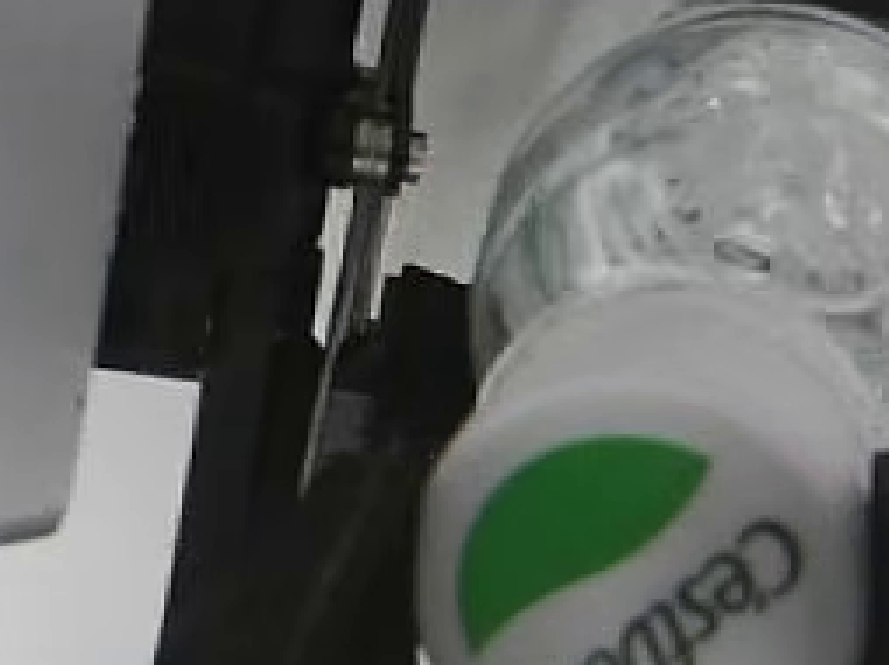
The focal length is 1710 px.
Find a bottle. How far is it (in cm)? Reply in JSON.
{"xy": [663, 246], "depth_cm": 16.1}
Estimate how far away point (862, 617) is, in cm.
10.9
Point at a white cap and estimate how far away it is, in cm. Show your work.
Position in the image: (645, 509)
Edges: (425, 537), (866, 554)
Size in pixels = sqrt((866 - 425)^2 + (554 - 537)^2) = 441 px
Real size ≈ 2.8 cm
Distance = focal length * real size / size in pixels = 1710 * 2.8 / 441 = 10.9 cm
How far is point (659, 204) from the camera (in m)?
0.162
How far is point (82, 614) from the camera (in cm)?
33.0
